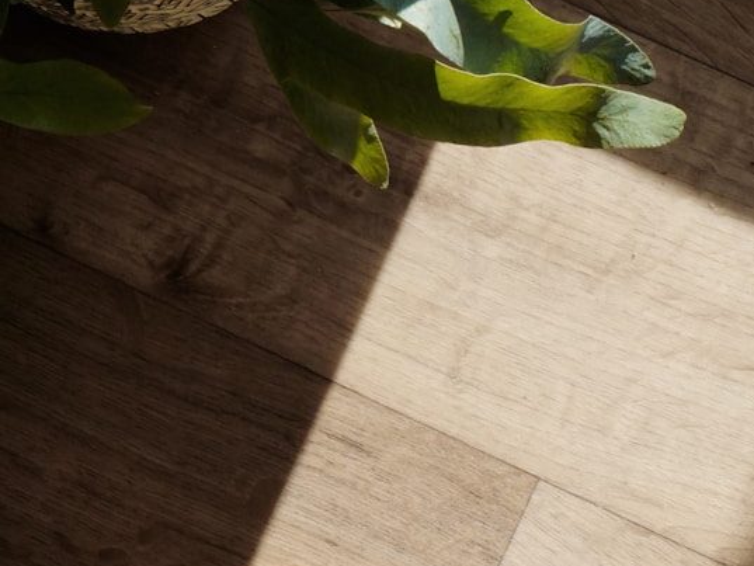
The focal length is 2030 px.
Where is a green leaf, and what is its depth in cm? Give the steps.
Location: (445, 90)
Opposite edges: (259, 38), (673, 136)
Apparent size = sqrt((673 - 259)**2 + (136 - 38)**2) = 425 px
Real size ~ 26.1 cm
Distance from the camera = focal length * real size / apparent size = 2030 * 26.1 / 425 = 124.7 cm
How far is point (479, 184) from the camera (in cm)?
165.6
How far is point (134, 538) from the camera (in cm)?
161.2
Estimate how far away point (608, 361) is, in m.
1.64
